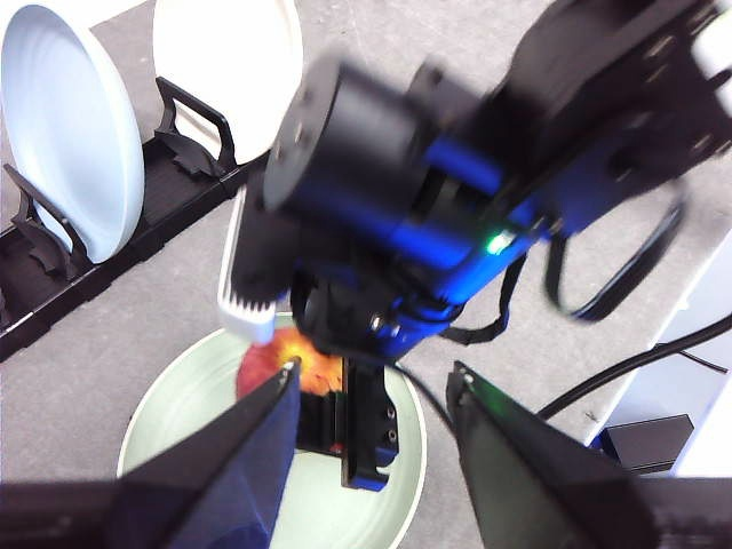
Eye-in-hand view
[INFO] the blue plate @ (69,126) distance from viewpoint: 43.6 cm
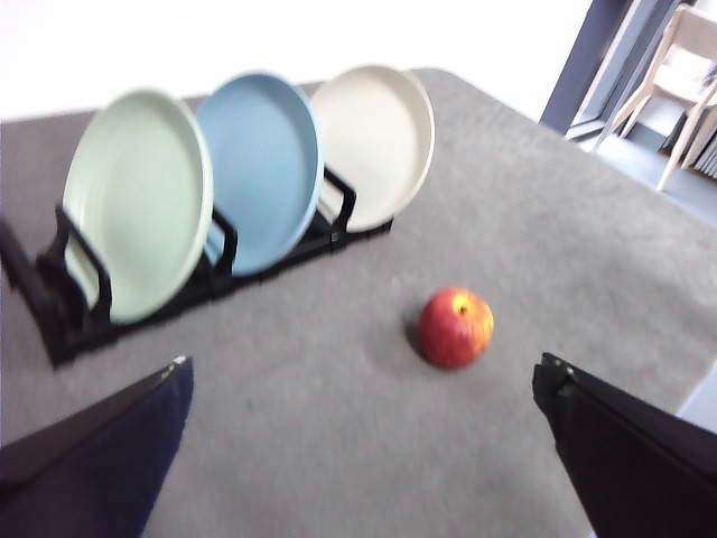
[INFO] point (56,387) distance from viewpoint: 41.5 cm
